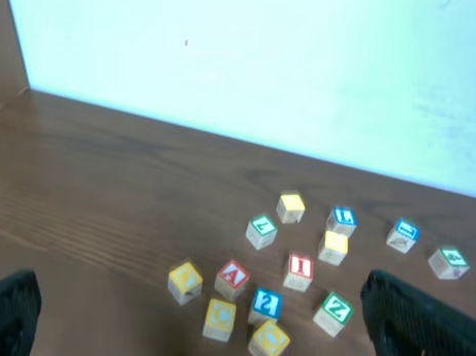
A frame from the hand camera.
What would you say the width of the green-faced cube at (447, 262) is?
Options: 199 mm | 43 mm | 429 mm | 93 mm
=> 43 mm
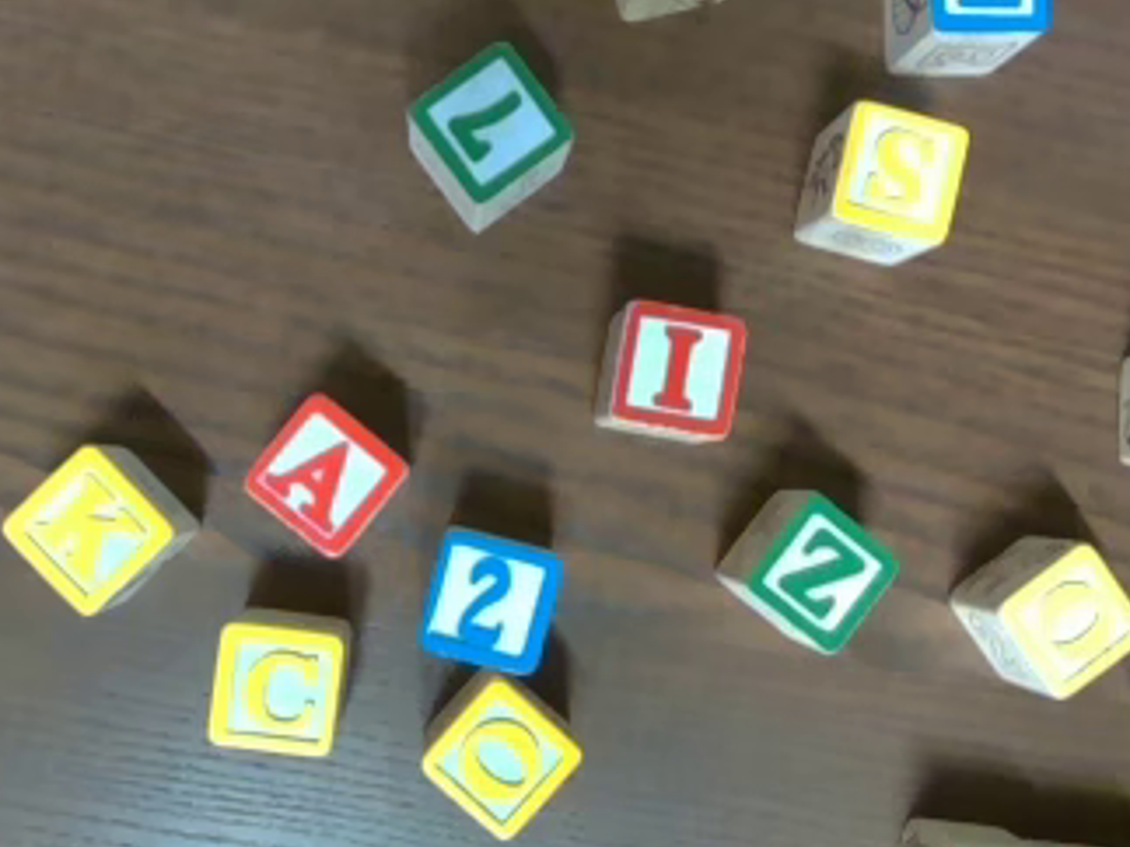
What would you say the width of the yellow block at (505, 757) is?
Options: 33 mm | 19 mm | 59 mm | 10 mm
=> 33 mm
